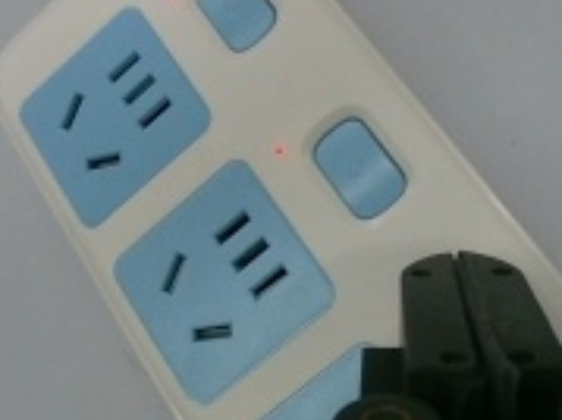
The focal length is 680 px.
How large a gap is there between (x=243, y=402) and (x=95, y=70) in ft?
0.242

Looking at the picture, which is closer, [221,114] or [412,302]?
[412,302]

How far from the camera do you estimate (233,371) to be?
0.123 metres

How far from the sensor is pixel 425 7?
153 mm

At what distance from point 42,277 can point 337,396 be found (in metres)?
0.098

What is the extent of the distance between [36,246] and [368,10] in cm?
10.2

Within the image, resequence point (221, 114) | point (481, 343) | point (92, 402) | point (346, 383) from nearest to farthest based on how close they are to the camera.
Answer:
point (481, 343)
point (346, 383)
point (221, 114)
point (92, 402)

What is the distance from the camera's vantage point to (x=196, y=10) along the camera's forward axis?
0.464 feet

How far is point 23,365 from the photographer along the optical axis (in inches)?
7.08

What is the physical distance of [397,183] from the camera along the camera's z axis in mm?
117

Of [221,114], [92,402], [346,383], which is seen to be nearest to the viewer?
[346,383]

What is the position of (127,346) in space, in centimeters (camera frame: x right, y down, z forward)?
(-3.6, 3.3, 16.9)

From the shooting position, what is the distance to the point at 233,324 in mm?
125

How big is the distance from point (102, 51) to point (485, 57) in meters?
0.079

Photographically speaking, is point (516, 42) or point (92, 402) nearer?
point (516, 42)

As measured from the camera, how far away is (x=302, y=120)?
127 millimetres

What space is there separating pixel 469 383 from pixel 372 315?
42mm

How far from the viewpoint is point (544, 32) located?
0.463 feet

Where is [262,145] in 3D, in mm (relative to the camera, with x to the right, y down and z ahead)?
(-3, -12, 129)

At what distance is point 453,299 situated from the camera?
0.280ft

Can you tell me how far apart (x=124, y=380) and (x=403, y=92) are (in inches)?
3.80

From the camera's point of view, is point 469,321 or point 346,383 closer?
point 469,321

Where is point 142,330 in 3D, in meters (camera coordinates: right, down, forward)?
(-0.025, 0.023, 0.132)
